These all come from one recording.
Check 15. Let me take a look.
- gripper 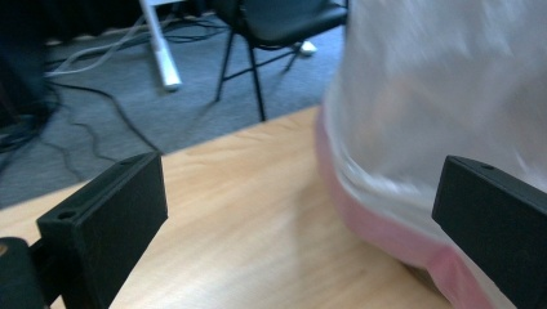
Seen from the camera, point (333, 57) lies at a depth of 152.8 centimetres.
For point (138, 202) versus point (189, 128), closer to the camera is point (138, 202).
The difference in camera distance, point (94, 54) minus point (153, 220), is 146.6 centimetres.
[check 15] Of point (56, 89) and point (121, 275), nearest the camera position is point (121, 275).
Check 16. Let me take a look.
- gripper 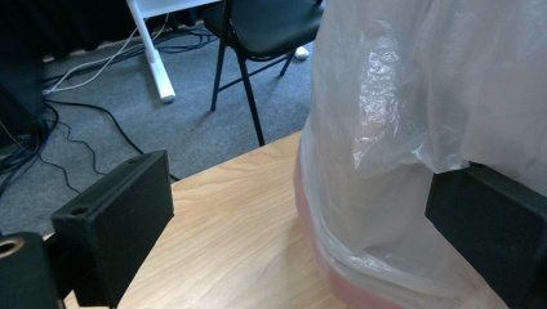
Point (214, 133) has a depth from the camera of 120.6 centimetres.
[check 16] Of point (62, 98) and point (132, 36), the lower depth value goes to point (62, 98).
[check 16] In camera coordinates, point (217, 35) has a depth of 90.5 centimetres.
